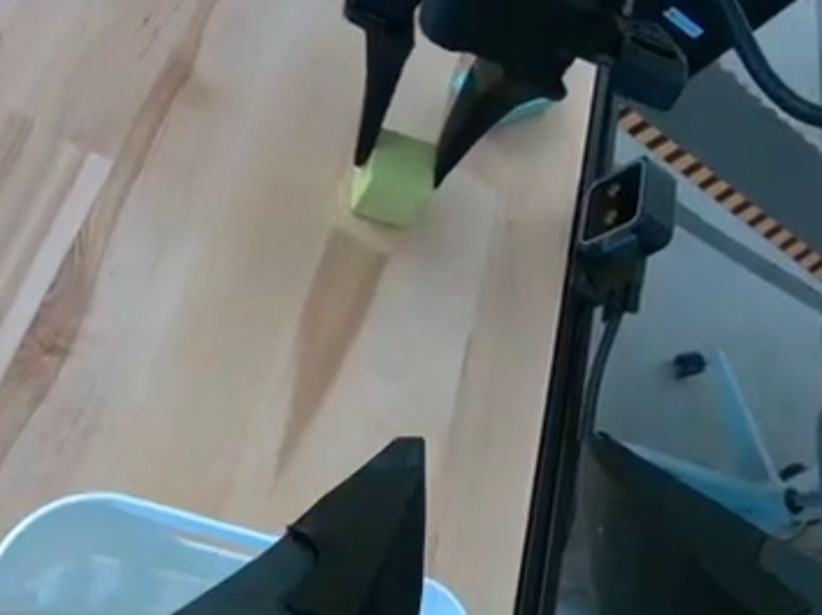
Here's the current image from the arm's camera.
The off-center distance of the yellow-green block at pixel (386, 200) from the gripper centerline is 3.9 centimeters to the left.
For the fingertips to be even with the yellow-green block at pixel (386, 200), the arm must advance 25.9 centimeters.
